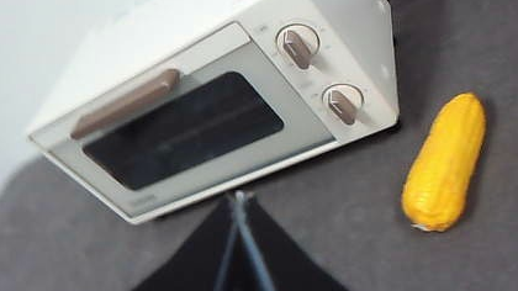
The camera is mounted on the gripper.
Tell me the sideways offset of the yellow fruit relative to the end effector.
Right 16.1 centimetres.

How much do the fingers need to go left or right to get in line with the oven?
Left 3.0 centimetres.

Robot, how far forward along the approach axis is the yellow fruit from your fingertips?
Approx. 27.6 centimetres.

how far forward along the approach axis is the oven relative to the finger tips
Approx. 37.2 centimetres.

